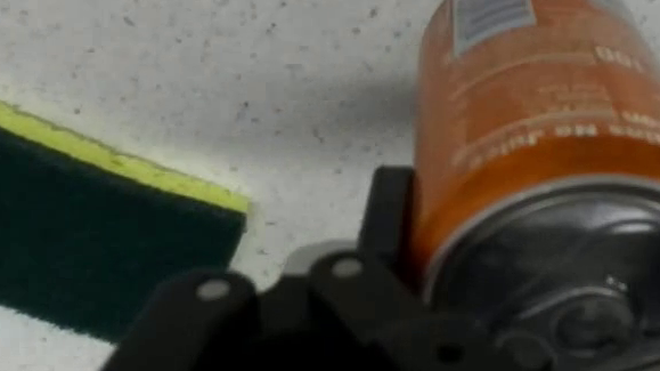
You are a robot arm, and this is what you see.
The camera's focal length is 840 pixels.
Comparing point x=494, y=175 and the rough-faced sponge seen at x=56, y=212, the more distant object is the rough-faced sponge seen at x=56, y=212.
Looking through the camera, point x=405, y=351 is about 9.8 centimeters away.
The camera is separated from point x=133, y=154 by 28.2 centimeters.
Looking through the camera, point x=551, y=176 is about 12.5 centimeters away.
The distance between the lens and point x=488, y=276 is 13.2 centimeters.
The camera sees point x=120, y=195 at a depth of 27.6 centimeters.
Seen from the camera, point x=45, y=32 lies at a depth of 26.0 centimeters.
